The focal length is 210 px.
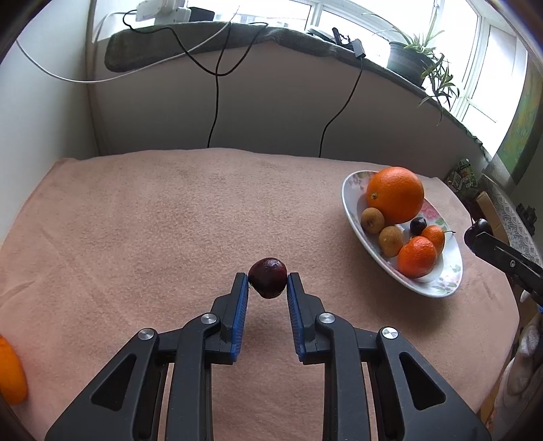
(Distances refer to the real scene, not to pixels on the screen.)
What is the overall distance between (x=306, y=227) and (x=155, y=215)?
0.468 feet

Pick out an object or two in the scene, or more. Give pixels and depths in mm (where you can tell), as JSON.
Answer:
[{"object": "windowsill", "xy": [203, 30]}, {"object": "pink cloth", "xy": [152, 221], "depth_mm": 168}, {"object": "plate", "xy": [353, 210]}]

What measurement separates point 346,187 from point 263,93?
0.824ft

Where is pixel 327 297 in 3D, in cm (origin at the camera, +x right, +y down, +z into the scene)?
(4.7, 5.6, 15.1)

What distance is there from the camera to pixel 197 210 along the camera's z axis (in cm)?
18.4

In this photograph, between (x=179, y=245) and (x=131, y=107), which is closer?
(x=179, y=245)

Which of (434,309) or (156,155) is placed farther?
(156,155)

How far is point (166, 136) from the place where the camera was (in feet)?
1.139

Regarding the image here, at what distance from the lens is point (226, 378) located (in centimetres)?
10.0

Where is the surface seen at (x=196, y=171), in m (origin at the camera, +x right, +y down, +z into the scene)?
(-0.081, -0.061, 0.221)

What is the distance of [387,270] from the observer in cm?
13.9

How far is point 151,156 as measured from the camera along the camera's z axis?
0.753 ft

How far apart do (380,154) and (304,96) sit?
0.279 m

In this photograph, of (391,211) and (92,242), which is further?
(391,211)

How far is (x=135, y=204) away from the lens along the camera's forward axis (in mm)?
174

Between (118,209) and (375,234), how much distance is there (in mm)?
261

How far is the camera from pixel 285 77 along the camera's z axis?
0.308m

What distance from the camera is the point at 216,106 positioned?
323mm
